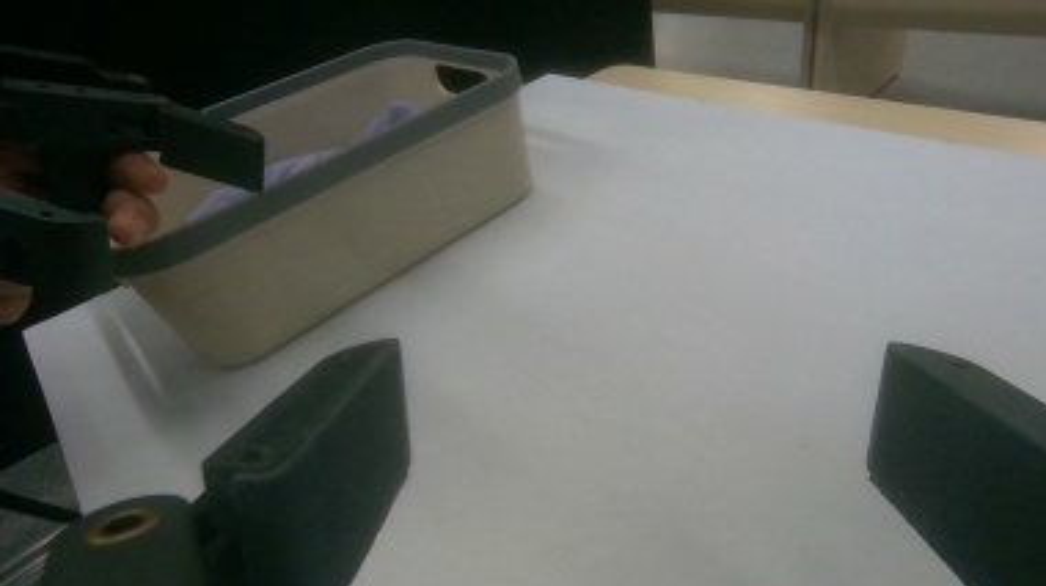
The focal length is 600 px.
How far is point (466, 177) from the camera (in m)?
0.39
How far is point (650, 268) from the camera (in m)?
0.35
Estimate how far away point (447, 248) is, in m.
0.40
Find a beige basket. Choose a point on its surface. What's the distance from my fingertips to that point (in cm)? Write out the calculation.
Where the fingertips would meet: pixel (630, 365), depth ~ 11.2 cm
Beige basket: pixel (246, 276), depth ~ 31.2 cm
Ahead = object depth - fingertip depth = 31.2 - 11.2 = 20.0 cm
Right of the fingertips ~ -18.5 cm
Down from the fingertips ~ -3.5 cm
Straight-line distance = sqrt(ahead**2 + right**2 + down**2) = sqrt(20.0**2 + (-18.5)**2 + (-3.5)**2) = 27.5 cm
